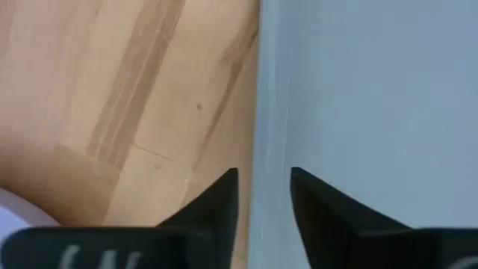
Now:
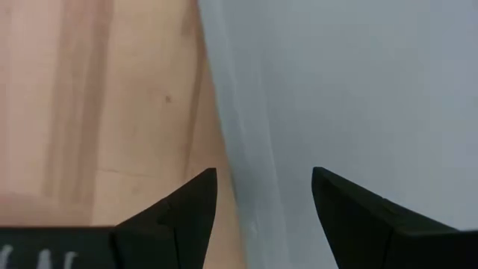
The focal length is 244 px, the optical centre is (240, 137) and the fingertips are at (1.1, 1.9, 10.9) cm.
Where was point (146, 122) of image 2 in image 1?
[178, 119]
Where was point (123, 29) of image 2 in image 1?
[178, 47]
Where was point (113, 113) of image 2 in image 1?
[154, 106]
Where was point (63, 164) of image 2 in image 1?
[107, 134]
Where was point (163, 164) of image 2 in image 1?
[183, 152]
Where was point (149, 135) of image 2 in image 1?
[177, 129]
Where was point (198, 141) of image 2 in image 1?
[213, 142]
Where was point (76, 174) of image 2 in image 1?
[115, 144]
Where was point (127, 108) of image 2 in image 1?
[166, 105]
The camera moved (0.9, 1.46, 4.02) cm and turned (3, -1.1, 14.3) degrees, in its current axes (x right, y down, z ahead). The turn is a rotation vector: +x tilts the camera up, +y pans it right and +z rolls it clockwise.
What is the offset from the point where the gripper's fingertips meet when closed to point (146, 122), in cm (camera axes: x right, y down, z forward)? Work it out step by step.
Match in image 1: (178, 119)
Lens distortion: small
With the camera's turn undone = (178, 119) rotated by (-3, 1.1, -14.3) degrees = (182, 147)
Parallax in x = 182 - 146 = 36 px
Pixels from centre = 182 - 240 = -58 px
Depth = (focal length * move right - pixels from centre * move ahead) / parallax = (244 * 0.9 - (-58) * 4.02) / 36 = (219.6 - (-233.16)) / 36 = 452.76 / 36 = 12.6 cm
Right of the camera = (x - centre x) * depth / focal length = (146 - 240) * 12.6 / 244 = -4.9 cm
Down from the camera = (y - centre y) * depth / focal length = (122 - 137) * 12.6 / 244 = -0.8 cm
Offset = (right, down, depth) - fingertips = (-4.9, -0.8, 12.6) - (1.1, 1.9, 10.9) = (-6.0, -2.7, 1.7) cm
Between the fingers? no
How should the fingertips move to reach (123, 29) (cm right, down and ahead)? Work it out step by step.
Match in image 1: (178, 47)
Lens distortion: small
With the camera's turn undone = (178, 47) rotated by (-3, 1.1, -14.3) degrees = (166, 79)
Parallax in y = 79 - 29 = 50 px
Pixels from centre = 79 - 137 = -58 px
Depth = (focal length * move down - pixels from centre * move ahead) / parallax = (244 * 1.46 - (-58) * 4.02) / 50 = (356.24 - (-233.16)) / 50 = 589.4 / 50 = 11.8 cm
Right of the camera = (x - centre x) * depth / focal length = (123 - 240) * 11.8 / 244 = -5.7 cm
Down from the camera = (y - centre y) * depth / focal length = (29 - 137) * 11.8 / 244 = -5.2 cm
Offset = (right, down, depth) - fingertips = (-5.7, -5.2, 11.8) - (1.1, 1.9, 10.9) = (-6.8, -7.1, 0.9) cm
Between the fingers? no
